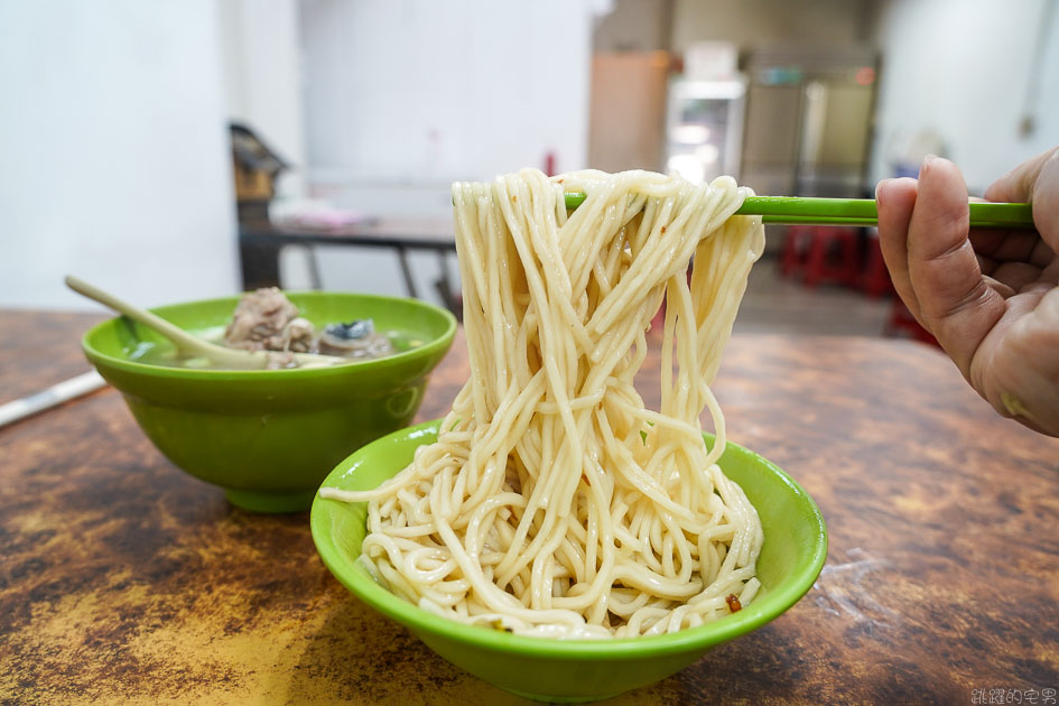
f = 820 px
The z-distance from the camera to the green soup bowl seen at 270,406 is 370 millimetres.
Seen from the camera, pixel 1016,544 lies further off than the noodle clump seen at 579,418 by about 63 millimetres.
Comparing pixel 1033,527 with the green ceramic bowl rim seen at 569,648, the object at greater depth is pixel 1033,527.
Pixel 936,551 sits 400 millimetres from the camera.
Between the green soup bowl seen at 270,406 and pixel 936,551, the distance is 326 millimetres.
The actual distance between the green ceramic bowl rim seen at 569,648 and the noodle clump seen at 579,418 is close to 116 millimetres.
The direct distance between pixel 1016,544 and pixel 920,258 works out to 176 millimetres.
